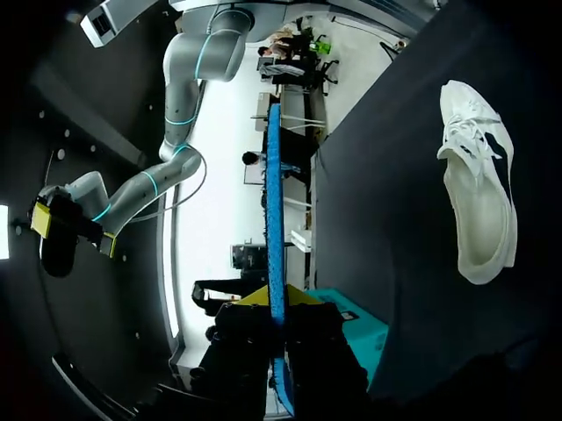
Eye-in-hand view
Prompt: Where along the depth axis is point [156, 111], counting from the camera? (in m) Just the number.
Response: 2.64

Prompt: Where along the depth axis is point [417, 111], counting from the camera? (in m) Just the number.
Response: 0.26

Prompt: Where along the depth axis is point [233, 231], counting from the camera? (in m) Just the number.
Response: 3.05

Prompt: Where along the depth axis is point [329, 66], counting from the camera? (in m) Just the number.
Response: 2.15

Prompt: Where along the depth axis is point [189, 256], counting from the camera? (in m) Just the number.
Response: 2.94

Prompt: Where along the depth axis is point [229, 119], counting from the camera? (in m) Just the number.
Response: 3.23

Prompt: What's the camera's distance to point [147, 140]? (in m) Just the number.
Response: 2.58

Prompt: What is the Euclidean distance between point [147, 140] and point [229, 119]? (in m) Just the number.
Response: 1.68

